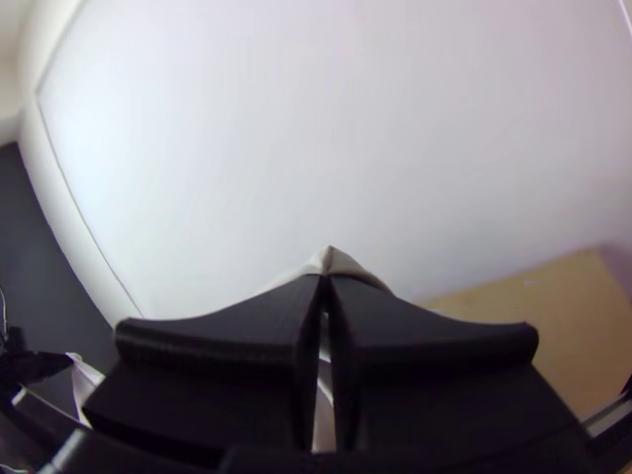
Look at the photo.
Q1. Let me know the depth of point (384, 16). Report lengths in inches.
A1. 15.8 in

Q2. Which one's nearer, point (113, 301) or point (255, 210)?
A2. point (255, 210)

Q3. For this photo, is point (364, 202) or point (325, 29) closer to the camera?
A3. point (325, 29)

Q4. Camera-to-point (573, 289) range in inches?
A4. 16.2 in

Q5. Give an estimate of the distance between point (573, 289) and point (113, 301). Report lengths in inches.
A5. 67.9 in

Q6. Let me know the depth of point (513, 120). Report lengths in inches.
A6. 17.0 in

